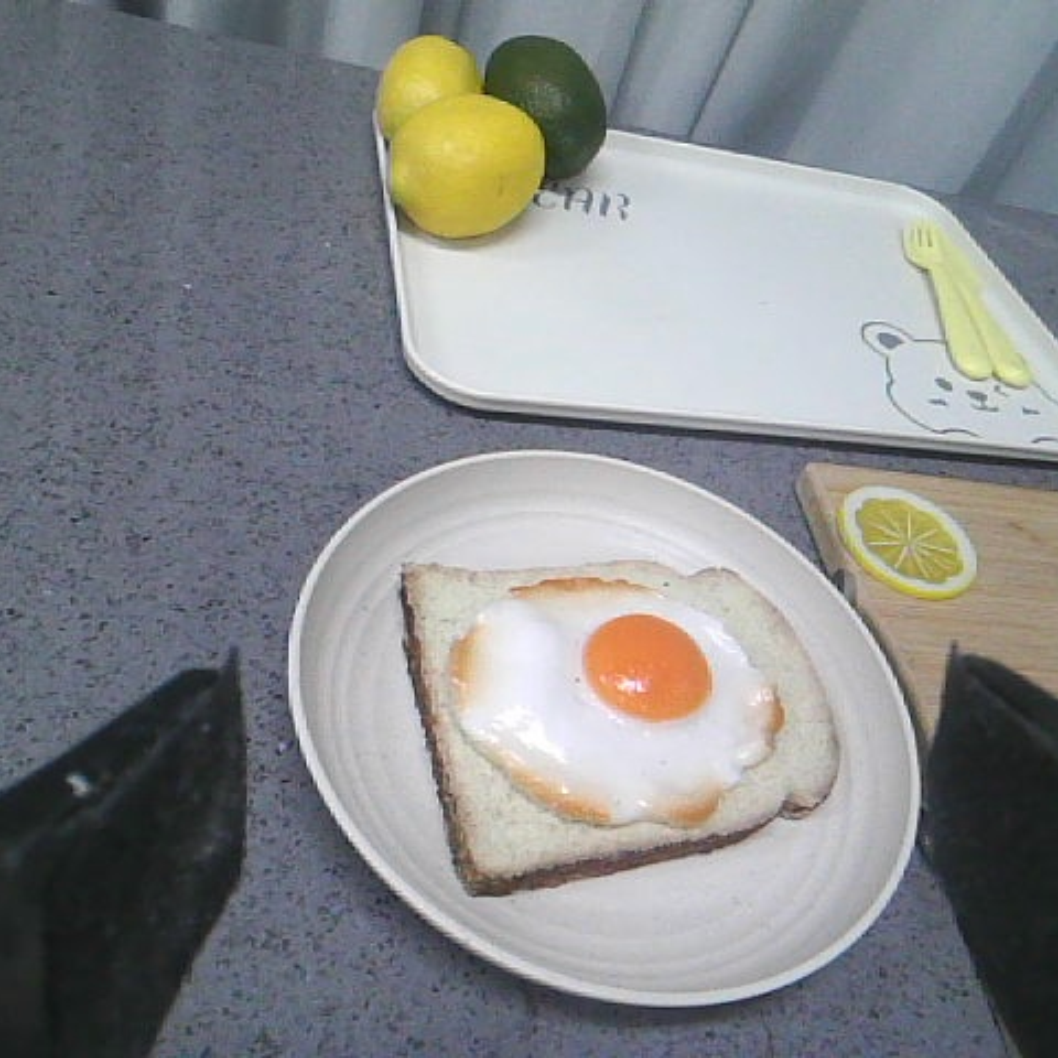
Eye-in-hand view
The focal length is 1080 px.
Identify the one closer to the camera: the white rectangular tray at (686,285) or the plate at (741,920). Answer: The plate, by the look of it.
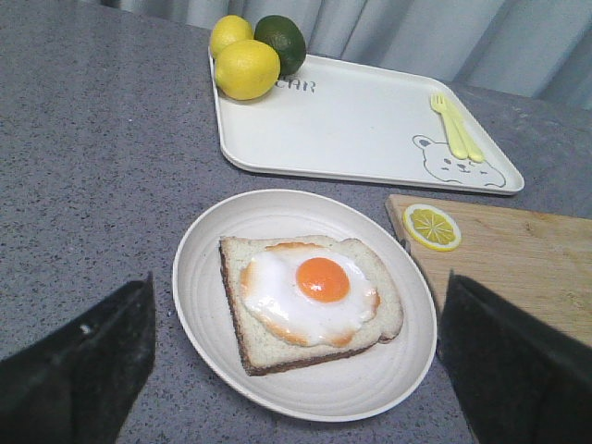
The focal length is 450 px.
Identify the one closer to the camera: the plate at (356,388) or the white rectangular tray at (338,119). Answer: The plate, by the look of it.
